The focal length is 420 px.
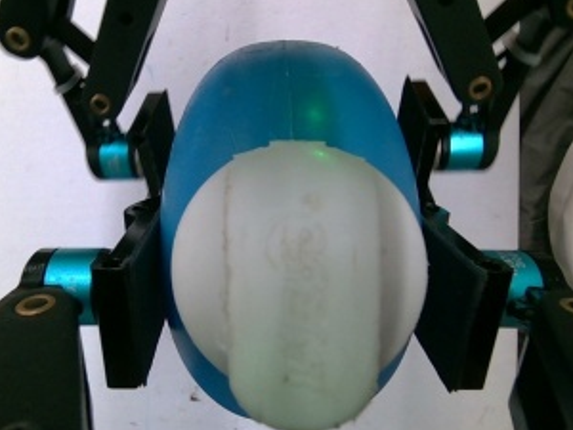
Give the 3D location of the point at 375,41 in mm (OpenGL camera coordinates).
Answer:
(72, 144, -353)

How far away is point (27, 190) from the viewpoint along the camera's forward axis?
1.134 feet

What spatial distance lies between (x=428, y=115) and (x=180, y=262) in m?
0.086

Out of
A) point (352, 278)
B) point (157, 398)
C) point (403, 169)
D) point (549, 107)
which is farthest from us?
point (549, 107)

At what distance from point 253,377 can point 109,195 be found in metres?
0.324

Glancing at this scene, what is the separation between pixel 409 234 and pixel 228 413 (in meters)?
0.321

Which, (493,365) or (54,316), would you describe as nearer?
(54,316)

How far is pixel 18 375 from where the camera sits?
0.052 m

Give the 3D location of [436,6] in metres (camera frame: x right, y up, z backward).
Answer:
(0.035, 0.049, -0.101)

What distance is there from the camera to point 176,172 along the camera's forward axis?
83 mm

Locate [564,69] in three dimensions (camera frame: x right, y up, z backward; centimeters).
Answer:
(23.6, 12.4, -37.9)

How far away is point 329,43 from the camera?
1.156ft

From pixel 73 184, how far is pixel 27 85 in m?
0.100

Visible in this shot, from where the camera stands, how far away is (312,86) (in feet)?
0.260

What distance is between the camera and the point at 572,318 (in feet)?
0.229

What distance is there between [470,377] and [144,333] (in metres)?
0.065

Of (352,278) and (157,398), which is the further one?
(157,398)

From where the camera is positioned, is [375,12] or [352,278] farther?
[375,12]

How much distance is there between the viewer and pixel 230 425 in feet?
1.117

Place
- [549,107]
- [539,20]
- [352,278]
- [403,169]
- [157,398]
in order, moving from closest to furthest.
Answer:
1. [352,278]
2. [403,169]
3. [539,20]
4. [157,398]
5. [549,107]

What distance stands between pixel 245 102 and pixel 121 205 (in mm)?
299

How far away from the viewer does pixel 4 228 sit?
344 millimetres

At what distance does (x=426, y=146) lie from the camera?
0.125m
